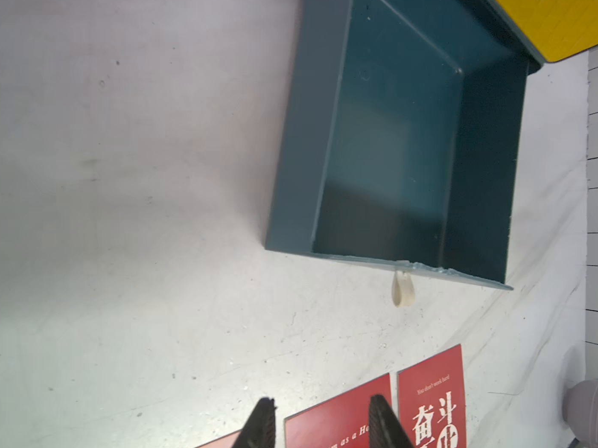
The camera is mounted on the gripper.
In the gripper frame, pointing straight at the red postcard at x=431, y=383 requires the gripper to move down.
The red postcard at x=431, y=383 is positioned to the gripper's right.
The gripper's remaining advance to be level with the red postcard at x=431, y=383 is 5.0 inches.
